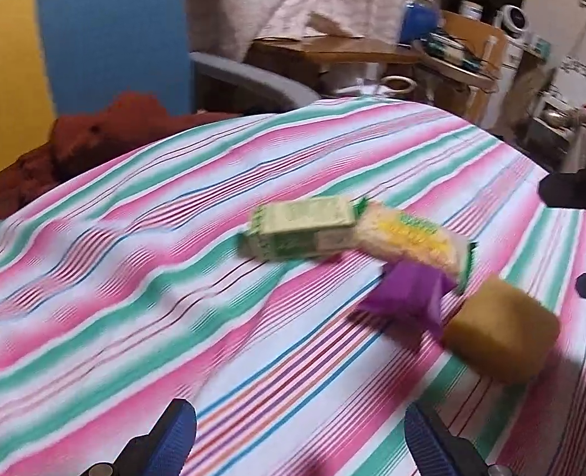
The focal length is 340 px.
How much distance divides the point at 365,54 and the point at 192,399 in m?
0.891

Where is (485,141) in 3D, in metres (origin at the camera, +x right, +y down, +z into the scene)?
(0.287, -0.161, 0.450)

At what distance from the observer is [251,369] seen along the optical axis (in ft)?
0.547

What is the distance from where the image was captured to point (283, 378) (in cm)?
16.4

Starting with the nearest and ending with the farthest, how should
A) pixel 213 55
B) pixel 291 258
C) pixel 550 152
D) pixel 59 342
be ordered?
pixel 59 342, pixel 291 258, pixel 213 55, pixel 550 152

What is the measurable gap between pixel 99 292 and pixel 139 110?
0.243 meters

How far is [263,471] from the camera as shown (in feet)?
0.415

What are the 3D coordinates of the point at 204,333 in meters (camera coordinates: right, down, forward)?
(-0.050, 0.052, 0.181)

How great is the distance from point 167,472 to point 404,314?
15.1 cm

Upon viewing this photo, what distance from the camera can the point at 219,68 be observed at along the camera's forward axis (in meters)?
0.679

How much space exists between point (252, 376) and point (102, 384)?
0.084 metres

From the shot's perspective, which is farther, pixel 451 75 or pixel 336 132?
pixel 451 75

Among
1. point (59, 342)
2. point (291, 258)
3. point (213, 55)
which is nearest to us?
point (59, 342)

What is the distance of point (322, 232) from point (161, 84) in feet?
2.321

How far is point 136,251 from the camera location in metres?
0.214

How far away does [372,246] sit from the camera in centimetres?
23.6

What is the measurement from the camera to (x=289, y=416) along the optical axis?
149 millimetres

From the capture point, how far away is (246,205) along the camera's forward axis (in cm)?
26.7

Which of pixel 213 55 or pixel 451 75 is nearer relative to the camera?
pixel 213 55

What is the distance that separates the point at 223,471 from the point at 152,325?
0.094 meters

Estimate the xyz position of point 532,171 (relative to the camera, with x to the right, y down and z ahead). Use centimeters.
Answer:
(34.3, -11.6, 40.4)

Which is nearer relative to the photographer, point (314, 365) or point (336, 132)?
point (314, 365)

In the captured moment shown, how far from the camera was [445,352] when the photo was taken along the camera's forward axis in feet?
0.593
